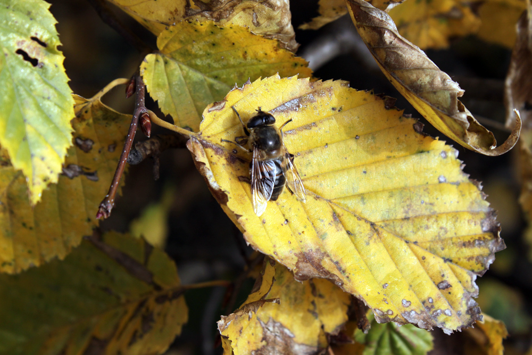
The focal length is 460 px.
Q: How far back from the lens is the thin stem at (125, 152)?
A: 6.7 centimeters
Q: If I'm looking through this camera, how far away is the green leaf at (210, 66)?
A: 7.7 centimeters
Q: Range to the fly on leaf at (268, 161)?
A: 7.8 centimeters
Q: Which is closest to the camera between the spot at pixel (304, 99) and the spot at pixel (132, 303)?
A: The spot at pixel (304, 99)
